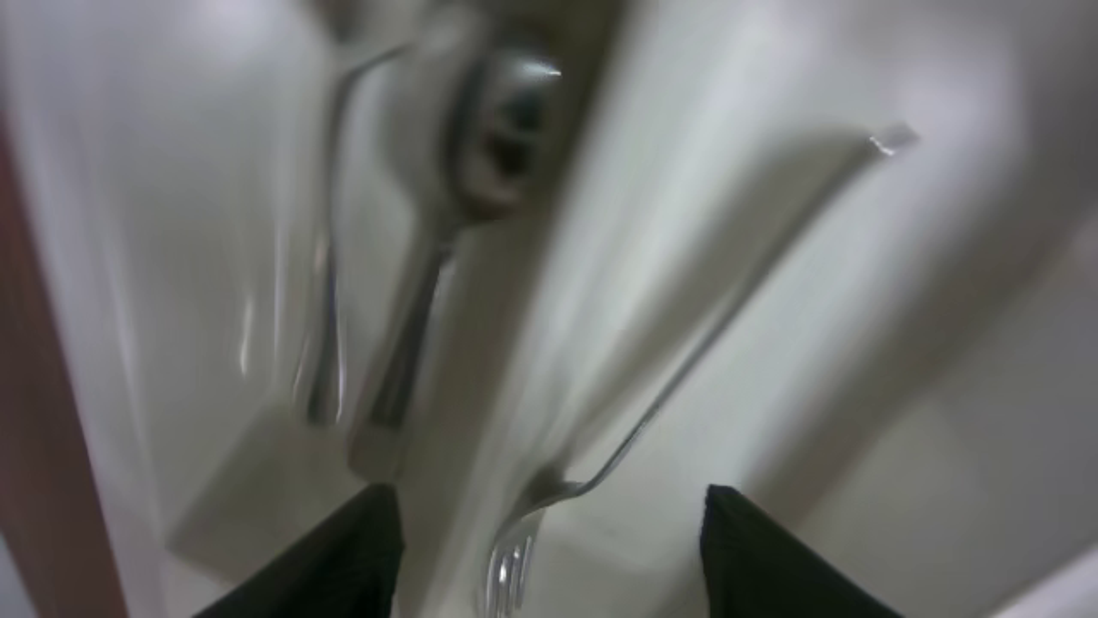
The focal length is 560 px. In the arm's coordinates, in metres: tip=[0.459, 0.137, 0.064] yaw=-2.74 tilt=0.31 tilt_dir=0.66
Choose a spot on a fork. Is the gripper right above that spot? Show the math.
Fork: at (546, 491)
Spot straight below the gripper: (619, 321)
Error right in the picture ≈ -0.019 m
Error up in the picture ≈ -0.069 m
Picture right, in the arm's axes = (cos(yaw), sin(yaw)) = (cos(-2.74), sin(-2.74)) = (-0.920, -0.391)
Picture up, in the arm's axes = (-sin(yaw), cos(yaw)) = (0.391, -0.920)
Move = error right × picture right + error up × picture up = -0.019 × (-0.920, -0.391) + (-0.069) × (0.391, -0.920) = (-0.009, 0.071) m
Goal = tip + move = (0.459, 0.137) + (-0.009, 0.071) = (0.450, 0.208) m
Distance to move = √((-0.009)² + 0.071²) = 0.072 m
Lined up (within 0.02 m)? 0.072 ≥ 0.02, so no
